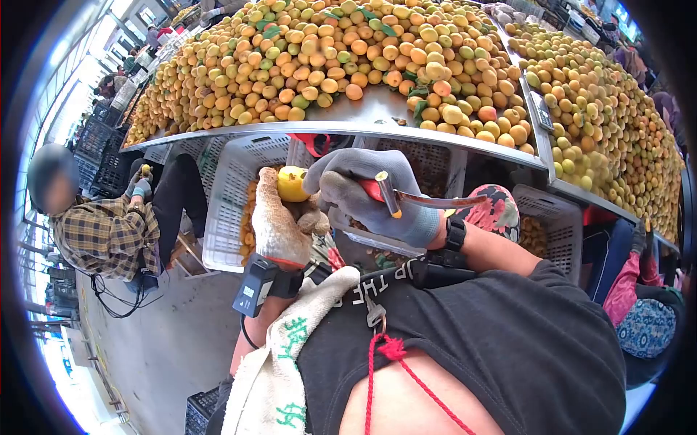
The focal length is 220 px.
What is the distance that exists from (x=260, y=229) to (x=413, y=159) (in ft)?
2.77

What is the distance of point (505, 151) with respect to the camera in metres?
0.41

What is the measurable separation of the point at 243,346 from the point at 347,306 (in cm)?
16.9

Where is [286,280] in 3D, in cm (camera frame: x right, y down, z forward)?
(-8.4, 7.0, 25.1)

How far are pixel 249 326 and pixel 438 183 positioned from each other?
83.5 cm

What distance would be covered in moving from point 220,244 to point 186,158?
1.329 ft

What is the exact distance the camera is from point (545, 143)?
1.323 ft

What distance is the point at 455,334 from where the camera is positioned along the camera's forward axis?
0.16m

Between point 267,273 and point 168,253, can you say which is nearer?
point 267,273

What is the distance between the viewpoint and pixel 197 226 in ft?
2.79

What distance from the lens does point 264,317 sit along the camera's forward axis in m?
0.24

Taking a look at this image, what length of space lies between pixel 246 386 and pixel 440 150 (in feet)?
3.35

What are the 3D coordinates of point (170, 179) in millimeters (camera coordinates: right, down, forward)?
(-748, -167, 653)

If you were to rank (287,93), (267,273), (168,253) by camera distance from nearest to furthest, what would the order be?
1. (267,273)
2. (287,93)
3. (168,253)

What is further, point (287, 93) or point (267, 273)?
point (287, 93)

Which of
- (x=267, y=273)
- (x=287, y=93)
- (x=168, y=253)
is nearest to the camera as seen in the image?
(x=267, y=273)

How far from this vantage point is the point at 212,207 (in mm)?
752

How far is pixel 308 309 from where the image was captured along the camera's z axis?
21.7cm

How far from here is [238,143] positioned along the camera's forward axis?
2.710 ft

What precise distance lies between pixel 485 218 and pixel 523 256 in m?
0.15

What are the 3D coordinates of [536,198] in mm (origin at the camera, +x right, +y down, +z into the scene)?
(645, -83, 607)

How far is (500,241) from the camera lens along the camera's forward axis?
9.52 inches
